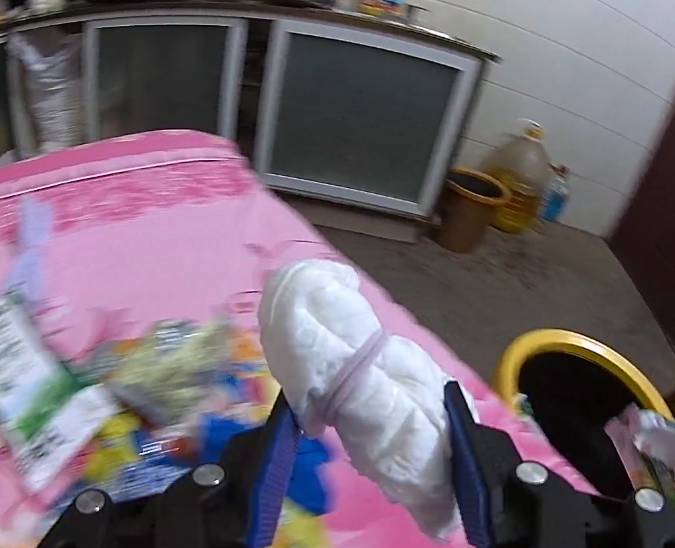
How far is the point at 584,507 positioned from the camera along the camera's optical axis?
57 mm

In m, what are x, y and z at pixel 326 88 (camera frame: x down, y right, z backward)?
(-0.573, -0.041, -1.173)

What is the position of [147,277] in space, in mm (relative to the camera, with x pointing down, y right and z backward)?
(1, -182, -362)

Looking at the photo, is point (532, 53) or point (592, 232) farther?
point (592, 232)

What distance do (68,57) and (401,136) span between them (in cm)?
130.8

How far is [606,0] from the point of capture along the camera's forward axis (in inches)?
48.47

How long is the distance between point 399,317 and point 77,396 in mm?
293

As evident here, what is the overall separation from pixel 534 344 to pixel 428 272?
944 mm

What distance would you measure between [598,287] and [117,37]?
2171 mm

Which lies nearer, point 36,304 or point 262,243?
point 36,304

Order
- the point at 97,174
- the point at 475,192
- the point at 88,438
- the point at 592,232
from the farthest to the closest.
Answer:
1. the point at 592,232
2. the point at 475,192
3. the point at 97,174
4. the point at 88,438

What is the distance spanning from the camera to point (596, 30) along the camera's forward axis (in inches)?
52.60

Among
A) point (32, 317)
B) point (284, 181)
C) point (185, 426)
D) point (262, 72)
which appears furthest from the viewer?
point (284, 181)

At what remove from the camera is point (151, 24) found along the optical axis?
3.474ft

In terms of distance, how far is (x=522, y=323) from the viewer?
1.272 meters

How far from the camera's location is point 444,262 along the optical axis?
4.780 feet

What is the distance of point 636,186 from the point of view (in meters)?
1.733

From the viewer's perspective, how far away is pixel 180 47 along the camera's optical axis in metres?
1.129

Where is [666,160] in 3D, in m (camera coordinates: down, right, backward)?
(-0.605, 1.625, -1.495)

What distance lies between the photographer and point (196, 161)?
1.852 feet

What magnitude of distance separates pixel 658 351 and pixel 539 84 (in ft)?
4.249

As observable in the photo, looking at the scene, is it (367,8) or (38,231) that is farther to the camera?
(367,8)

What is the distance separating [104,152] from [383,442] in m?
0.628
